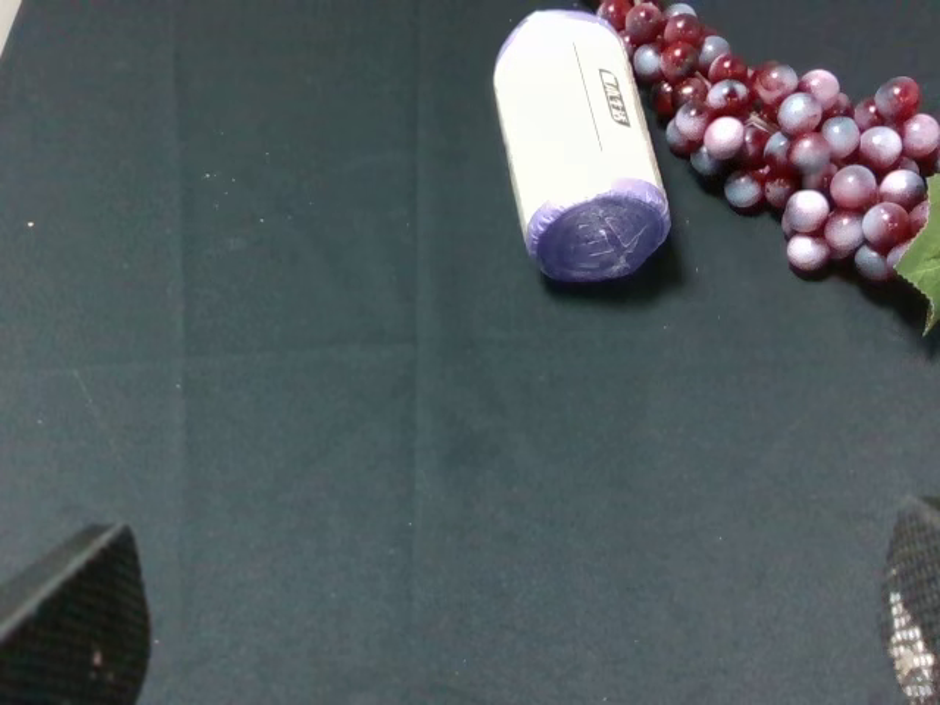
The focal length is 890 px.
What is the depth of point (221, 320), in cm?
41.0
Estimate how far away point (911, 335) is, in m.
0.405
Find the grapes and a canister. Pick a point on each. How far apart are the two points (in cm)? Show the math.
Grapes: pixel (793, 140), depth ~ 40.3 cm
Canister: pixel (576, 140), depth ~ 38.4 cm
Difference in the image plane ~ 9.9 cm
Depth difference = 40.3 - 38.4 = 1.9 cm
Straight-line distance = sqrt(difference in the image plane**2 + depth difference**2) = sqrt(9.9**2 + 1.9**2) = 10.1 cm
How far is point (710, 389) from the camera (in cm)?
39.1
